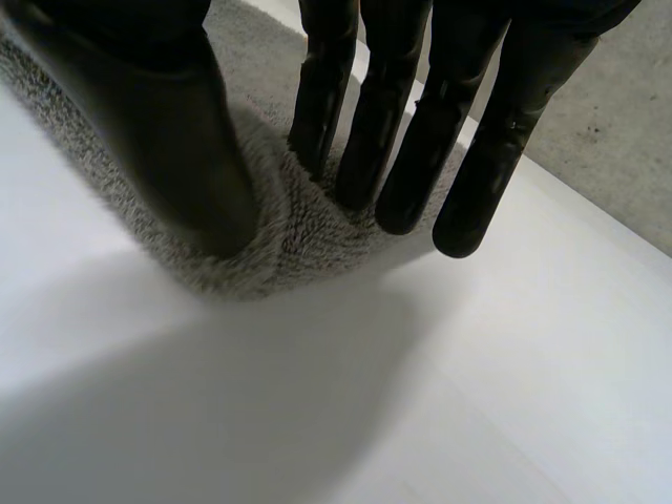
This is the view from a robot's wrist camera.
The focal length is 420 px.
What is the depth value of the spot at 663,196 (centimeters)? -> Around 52.7 cm.
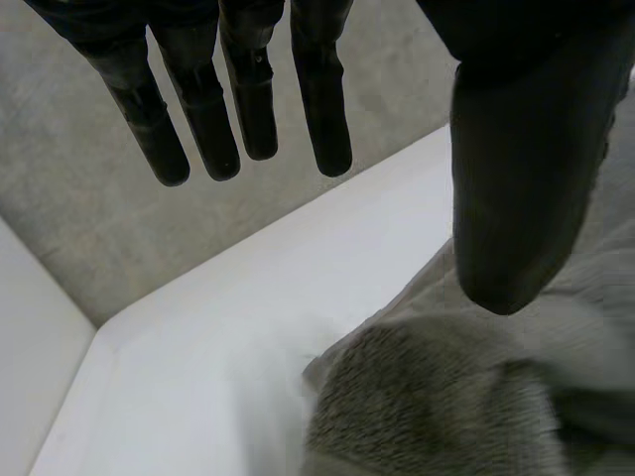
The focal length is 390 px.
What is the depth value of the spot at 154,48 (centimeters)? -> Around 56.5 cm.
